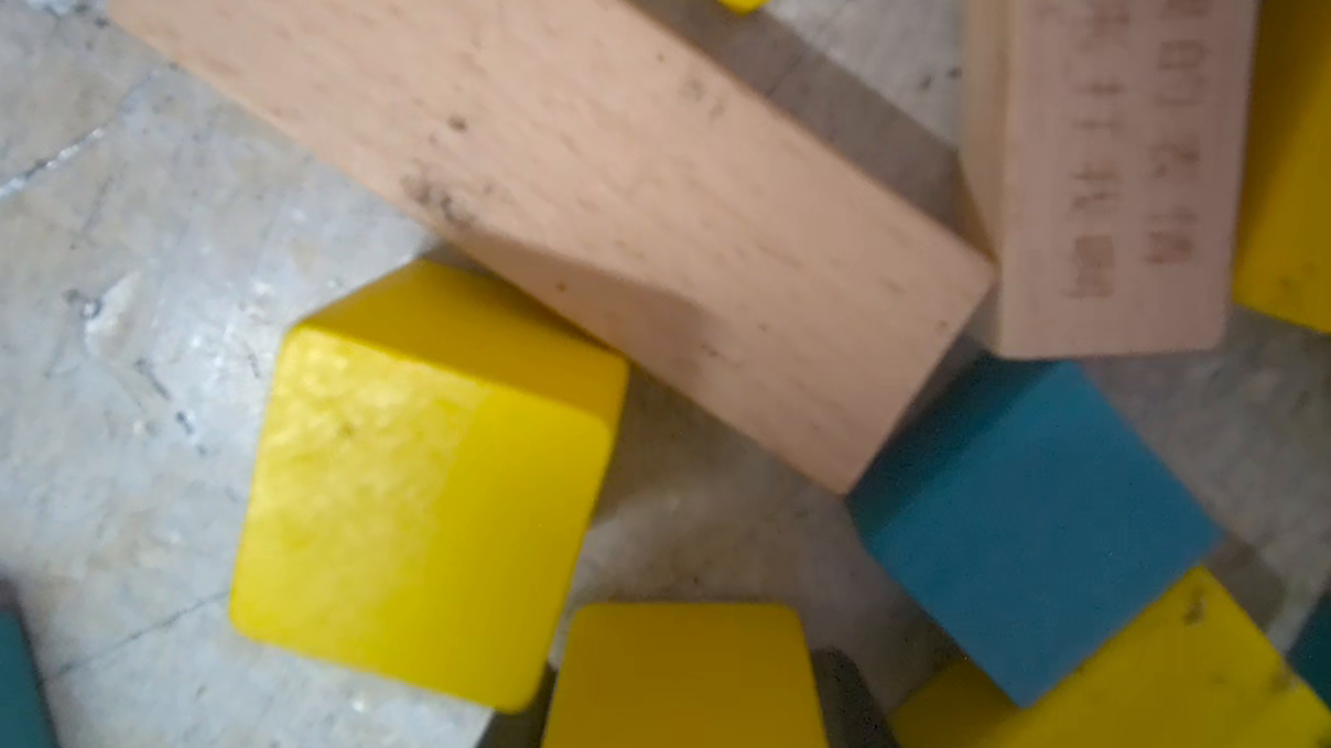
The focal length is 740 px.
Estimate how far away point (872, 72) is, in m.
0.088
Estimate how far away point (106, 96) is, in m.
0.088
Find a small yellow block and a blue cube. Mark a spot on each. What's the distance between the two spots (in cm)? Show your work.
Small yellow block: pixel (439, 432), depth ≈ 6.4 cm
Blue cube: pixel (1026, 519), depth ≈ 8.3 cm
Gap across the image ≈ 6.1 cm
Depth gap = 8.3 - 6.4 = 1.9 cm
Distance = sqrt(gap across the image^2 + depth gap^2) = sqrt(6.1^2 + 1.9^2) = 6.4 cm
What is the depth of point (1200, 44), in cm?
7.4
